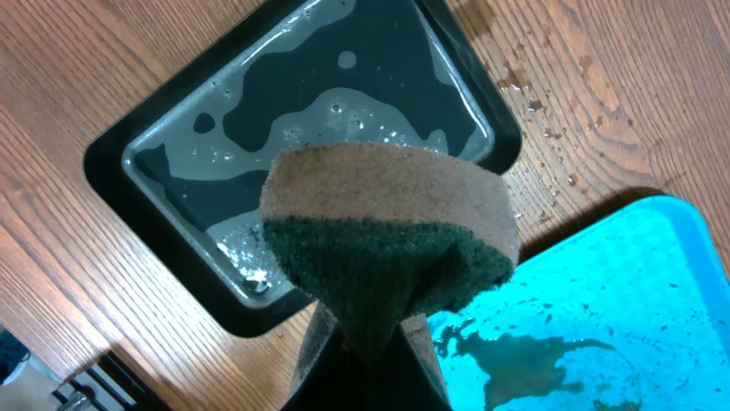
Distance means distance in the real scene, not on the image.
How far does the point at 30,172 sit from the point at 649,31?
0.503m

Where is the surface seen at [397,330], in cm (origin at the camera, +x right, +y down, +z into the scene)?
(0.7, 2.8, 8.5)

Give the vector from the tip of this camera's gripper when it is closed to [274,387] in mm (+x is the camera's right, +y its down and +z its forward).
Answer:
(-87, 141, 260)

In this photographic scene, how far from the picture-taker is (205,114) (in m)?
0.282

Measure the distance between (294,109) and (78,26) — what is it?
0.168 metres

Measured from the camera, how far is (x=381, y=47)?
27.5cm

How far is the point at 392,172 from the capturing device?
71mm

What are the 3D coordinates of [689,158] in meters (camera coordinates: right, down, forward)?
(0.273, -0.041, 0.309)

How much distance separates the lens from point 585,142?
11.94 inches

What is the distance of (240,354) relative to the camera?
34.5cm

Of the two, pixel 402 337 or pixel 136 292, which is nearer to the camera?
pixel 402 337

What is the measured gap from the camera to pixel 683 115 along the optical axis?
0.300m

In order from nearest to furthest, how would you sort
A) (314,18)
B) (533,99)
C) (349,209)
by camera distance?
(349,209) < (314,18) < (533,99)

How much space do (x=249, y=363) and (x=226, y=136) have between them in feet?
0.693

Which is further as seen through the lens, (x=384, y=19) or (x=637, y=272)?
(x=637, y=272)

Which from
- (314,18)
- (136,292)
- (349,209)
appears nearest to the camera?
(349,209)

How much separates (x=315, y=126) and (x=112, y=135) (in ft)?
0.468

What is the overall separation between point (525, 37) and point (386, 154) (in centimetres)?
26.9

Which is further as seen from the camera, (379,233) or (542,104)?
(542,104)

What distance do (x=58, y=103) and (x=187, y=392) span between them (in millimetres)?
275

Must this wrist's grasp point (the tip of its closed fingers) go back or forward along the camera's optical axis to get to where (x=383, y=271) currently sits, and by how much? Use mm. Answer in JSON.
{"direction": "back", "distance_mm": 25}

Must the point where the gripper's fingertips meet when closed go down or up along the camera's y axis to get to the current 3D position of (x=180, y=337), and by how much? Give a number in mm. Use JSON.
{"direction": "down", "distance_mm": 86}

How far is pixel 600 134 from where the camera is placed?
0.991 ft

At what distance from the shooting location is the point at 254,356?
346 mm

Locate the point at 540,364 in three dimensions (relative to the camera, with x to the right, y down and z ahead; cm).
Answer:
(16.7, 15.1, 35.1)

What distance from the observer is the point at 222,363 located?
347 mm

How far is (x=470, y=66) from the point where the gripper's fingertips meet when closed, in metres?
0.227
